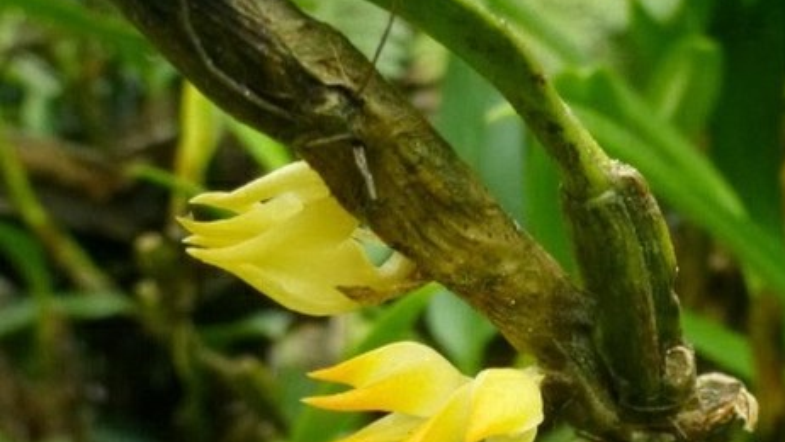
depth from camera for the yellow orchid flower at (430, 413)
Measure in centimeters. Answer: 14.7 centimeters
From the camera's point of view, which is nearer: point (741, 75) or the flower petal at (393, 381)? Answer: The flower petal at (393, 381)
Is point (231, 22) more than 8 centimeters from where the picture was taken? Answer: Yes
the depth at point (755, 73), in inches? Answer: 10.3 inches
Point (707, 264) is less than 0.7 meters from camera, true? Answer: Yes
